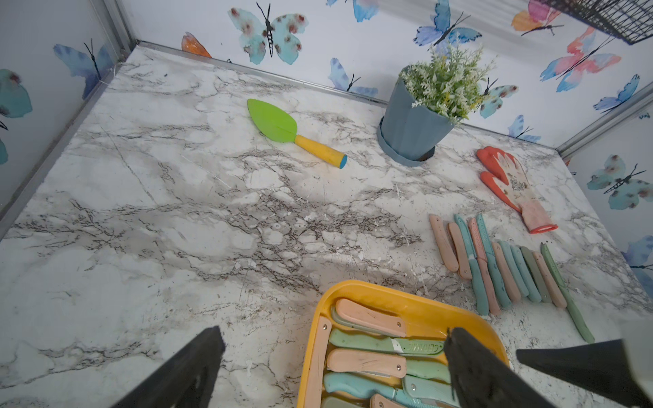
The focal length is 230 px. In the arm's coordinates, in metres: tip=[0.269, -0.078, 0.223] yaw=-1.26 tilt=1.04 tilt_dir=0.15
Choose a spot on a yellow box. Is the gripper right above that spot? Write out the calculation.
Yellow box: pixel (429, 316)
Going straight down, the gripper lands at: (280, 351)
Gap right in the picture ≈ 0.186 m
Gap up in the picture ≈ 0.037 m
Picture right, in the arm's axes = (cos(yaw), sin(yaw)) = (cos(-1.26), sin(-1.26)) = (0.306, -0.952)
Picture up, in the arm's axes = (-sin(yaw), cos(yaw)) = (0.952, 0.306)
Move = gap right · picture right + gap up · picture up = 0.186 · (0.306, -0.952) + 0.037 · (0.952, 0.306) = (0.092, -0.166) m
Goal = tip + move = (0.269, -0.078) + (0.092, -0.166) = (0.361, -0.244) m
Length of the move = √(0.092² + (-0.166)²) = 0.190 m
Lined up (within 0.02 m)? 0.190 ≥ 0.02, so no
